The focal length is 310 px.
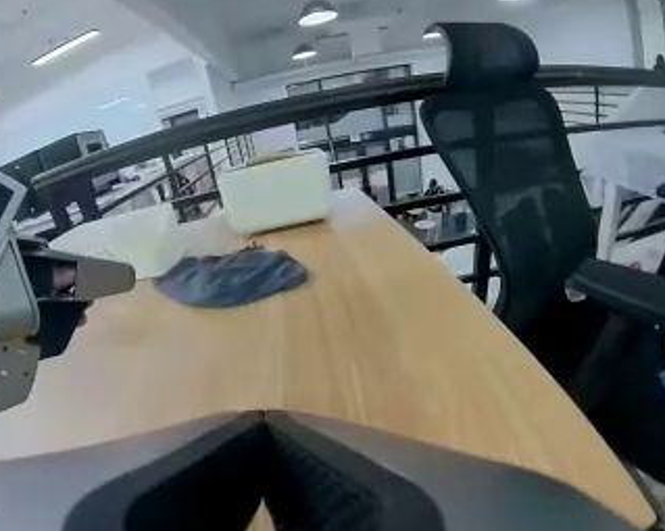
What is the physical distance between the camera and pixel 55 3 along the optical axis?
2032 mm

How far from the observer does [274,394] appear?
0.827ft

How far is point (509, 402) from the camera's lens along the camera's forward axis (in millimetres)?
216

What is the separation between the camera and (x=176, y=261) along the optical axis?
1.760 feet

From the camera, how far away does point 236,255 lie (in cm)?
46.1

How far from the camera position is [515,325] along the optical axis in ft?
2.180

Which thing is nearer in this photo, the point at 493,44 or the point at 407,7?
the point at 493,44

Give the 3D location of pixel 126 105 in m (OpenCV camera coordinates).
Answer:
(-3.204, -2.589, 3.973)

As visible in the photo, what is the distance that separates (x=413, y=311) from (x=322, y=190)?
31.6cm

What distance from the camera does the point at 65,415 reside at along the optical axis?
0.225m

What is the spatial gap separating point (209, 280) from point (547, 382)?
1.292ft

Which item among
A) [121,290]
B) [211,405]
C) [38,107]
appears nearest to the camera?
[121,290]

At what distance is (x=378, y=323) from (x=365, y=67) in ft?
19.645

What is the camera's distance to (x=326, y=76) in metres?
5.049

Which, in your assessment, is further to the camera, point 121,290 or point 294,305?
point 294,305

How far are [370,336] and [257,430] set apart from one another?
21.7cm

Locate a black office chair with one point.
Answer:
(568,261)

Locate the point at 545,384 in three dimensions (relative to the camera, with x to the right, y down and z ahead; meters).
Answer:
(0.165, 0.090, 0.223)
